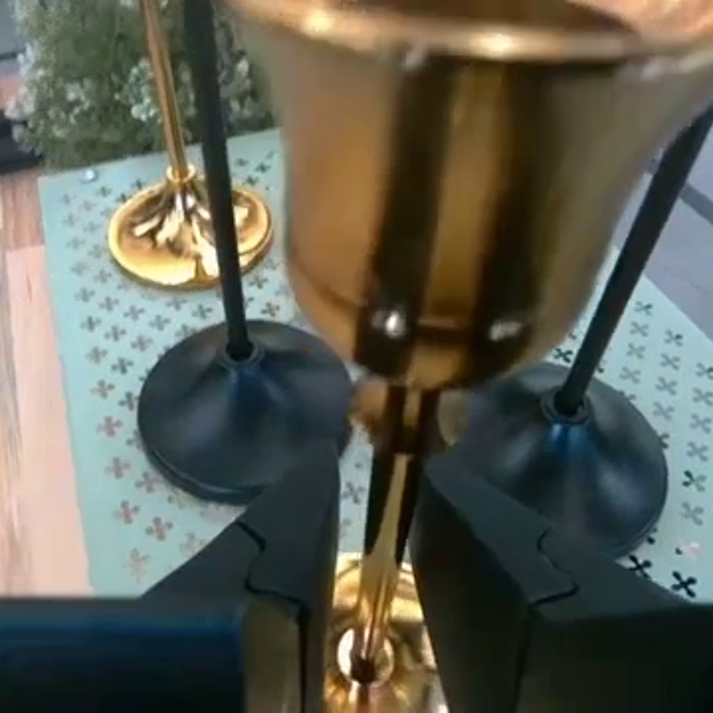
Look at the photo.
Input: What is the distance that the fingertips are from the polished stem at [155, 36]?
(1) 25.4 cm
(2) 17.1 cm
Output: 2
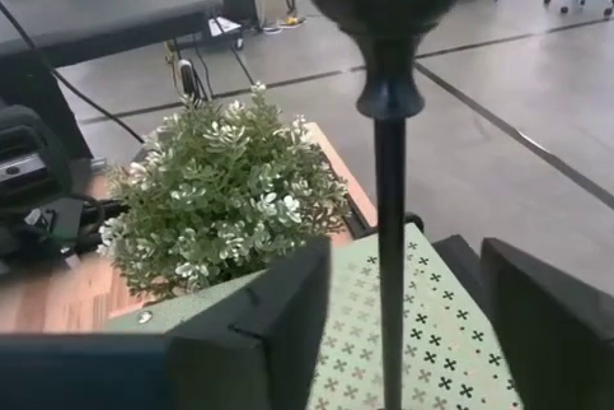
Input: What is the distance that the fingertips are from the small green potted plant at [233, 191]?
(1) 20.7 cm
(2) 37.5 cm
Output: 1
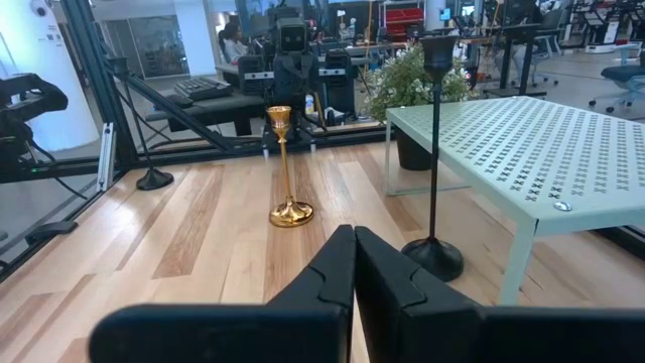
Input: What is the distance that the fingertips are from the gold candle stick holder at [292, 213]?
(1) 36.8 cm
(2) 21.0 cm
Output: 1
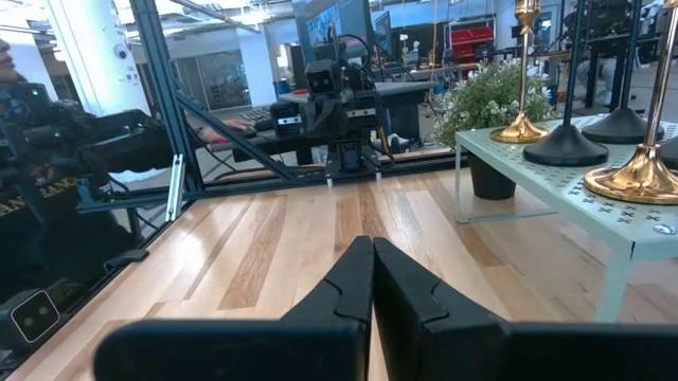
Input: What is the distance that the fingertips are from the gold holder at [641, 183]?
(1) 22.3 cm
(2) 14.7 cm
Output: 1
